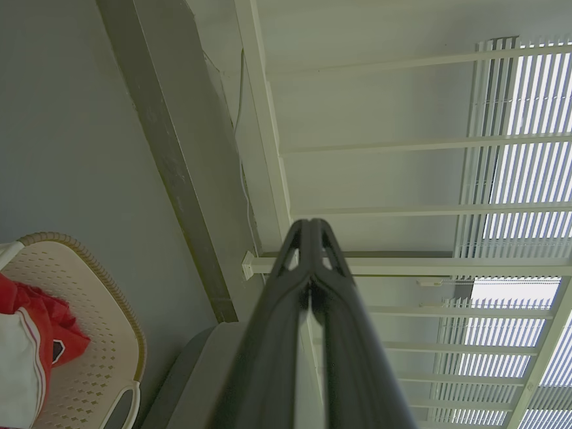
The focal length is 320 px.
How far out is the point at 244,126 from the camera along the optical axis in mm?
1027

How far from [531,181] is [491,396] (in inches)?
35.60

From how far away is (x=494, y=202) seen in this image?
838 millimetres

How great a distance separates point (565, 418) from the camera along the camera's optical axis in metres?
1.307

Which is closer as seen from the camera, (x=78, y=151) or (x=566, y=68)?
(x=78, y=151)

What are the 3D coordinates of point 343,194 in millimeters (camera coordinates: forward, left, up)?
(1011, -183, 66)

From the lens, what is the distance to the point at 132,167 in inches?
26.67

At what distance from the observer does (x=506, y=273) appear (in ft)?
2.939

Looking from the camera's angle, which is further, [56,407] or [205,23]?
[205,23]

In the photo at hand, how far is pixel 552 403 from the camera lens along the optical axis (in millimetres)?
1276

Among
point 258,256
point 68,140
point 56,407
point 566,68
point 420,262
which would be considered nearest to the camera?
point 56,407

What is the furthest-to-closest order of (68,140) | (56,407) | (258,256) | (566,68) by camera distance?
(258,256), (566,68), (68,140), (56,407)

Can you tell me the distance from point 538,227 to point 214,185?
0.933 metres

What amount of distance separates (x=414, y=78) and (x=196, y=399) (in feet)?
2.973

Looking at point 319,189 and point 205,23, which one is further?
point 319,189

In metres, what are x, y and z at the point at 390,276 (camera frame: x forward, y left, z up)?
(1.119, -0.370, -0.219)

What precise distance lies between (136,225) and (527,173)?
0.950 meters

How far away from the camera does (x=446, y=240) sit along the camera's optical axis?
1022 mm

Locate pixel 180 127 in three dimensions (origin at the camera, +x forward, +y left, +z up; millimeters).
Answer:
(726, 238, 197)

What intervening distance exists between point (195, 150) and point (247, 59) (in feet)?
0.800

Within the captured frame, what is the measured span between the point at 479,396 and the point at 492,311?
1.493ft

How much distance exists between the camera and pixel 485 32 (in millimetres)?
723

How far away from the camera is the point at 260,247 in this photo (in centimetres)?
123.3
